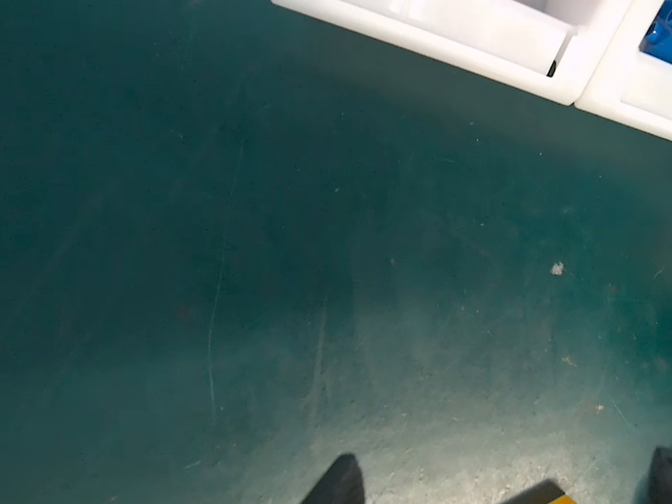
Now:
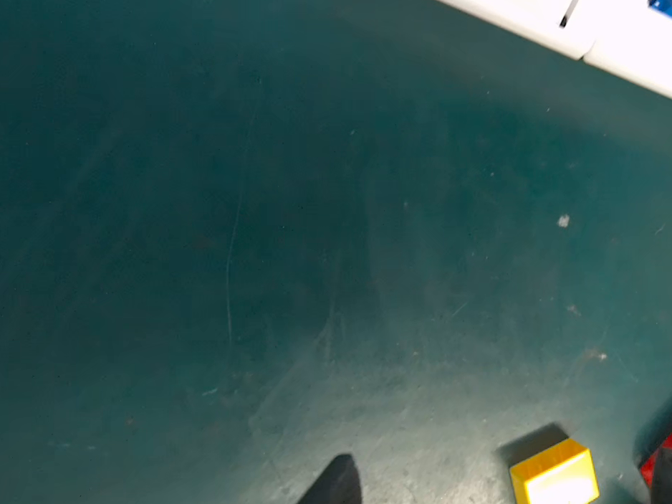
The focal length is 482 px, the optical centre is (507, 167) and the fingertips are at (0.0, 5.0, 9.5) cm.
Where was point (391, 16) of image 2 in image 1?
[375, 68]
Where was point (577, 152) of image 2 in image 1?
[571, 197]
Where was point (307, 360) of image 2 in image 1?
[292, 426]
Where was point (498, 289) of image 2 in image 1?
[490, 342]
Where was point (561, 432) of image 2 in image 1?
[557, 489]
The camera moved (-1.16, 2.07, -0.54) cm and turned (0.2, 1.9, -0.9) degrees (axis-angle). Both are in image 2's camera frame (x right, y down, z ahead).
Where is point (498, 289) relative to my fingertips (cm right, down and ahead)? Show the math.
Same point in image 1: (490, 342)
Lens distortion: small
Corrected for the turn = (490, 342) rotated by (-0.2, -1.9, 0.9) degrees = (471, 344)
Parallax in y = 344 - 289 = 55 px
Pixels from centre = 344 - 167 = 177 px
Depth = (focal length * move down - pixels from centre * move ahead) / parallax = (482 * 2.07 - 177 * (-0.54)) / 55 = (997.74 - (-95.58)) / 55 = 1093.32 / 55 = 19.9 cm
Right of the camera ~ -0.3 cm
Down from the camera ~ 4.7 cm
From the fingertips = (right, down, depth) - fingertips = (-0.3, 4.7, 19.9) - (0.0, 5.0, 9.5) = (-0.3, -0.3, 10.4) cm
Would the fingertips close on that exact spot? no
